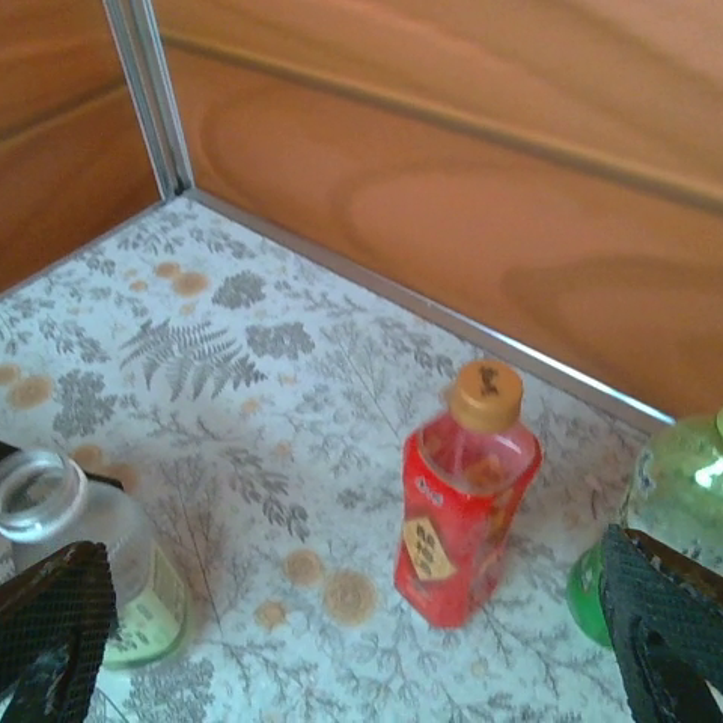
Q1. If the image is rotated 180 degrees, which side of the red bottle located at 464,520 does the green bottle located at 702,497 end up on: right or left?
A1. left

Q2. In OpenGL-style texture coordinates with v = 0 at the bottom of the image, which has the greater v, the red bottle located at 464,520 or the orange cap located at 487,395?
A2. the orange cap

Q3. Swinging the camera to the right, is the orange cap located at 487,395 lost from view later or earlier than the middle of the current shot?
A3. later

